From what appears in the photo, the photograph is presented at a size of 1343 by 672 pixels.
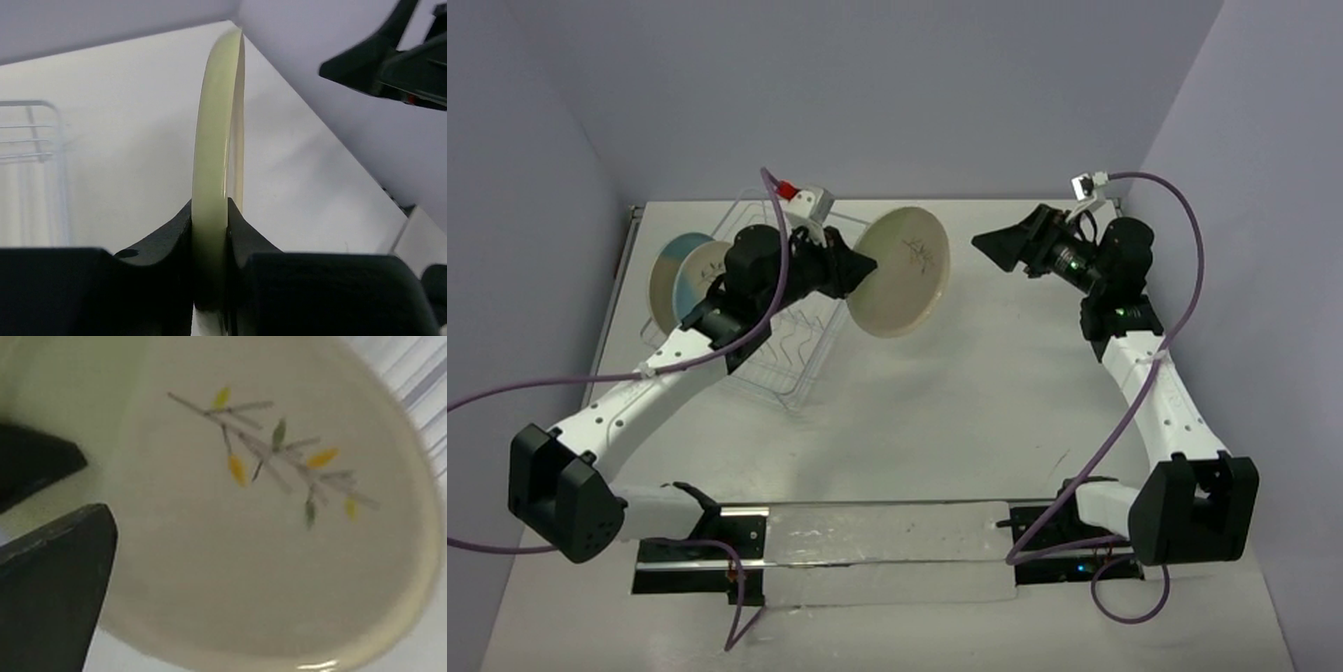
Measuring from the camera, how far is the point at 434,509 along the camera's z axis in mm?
245

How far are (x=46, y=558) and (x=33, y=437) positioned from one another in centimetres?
18.7

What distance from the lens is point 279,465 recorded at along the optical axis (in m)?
0.27

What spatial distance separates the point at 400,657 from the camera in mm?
487

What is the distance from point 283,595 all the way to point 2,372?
14.9 cm

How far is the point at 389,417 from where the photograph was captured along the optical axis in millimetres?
234

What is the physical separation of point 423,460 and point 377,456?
18mm

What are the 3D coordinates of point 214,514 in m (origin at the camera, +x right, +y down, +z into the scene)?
(-0.003, 0.004, 0.293)

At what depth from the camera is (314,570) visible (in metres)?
0.28

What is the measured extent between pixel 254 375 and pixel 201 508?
70mm

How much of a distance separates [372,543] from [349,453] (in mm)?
40

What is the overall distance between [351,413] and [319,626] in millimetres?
103

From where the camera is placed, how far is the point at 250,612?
0.31m

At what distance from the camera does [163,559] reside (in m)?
0.32

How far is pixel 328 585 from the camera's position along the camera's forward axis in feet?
0.93

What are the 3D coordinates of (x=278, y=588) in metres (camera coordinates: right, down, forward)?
(0.025, 0.037, 0.299)

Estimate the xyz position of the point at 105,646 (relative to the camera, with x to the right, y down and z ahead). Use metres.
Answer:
(-0.129, 0.158, 0.800)

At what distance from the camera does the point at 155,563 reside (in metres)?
0.32
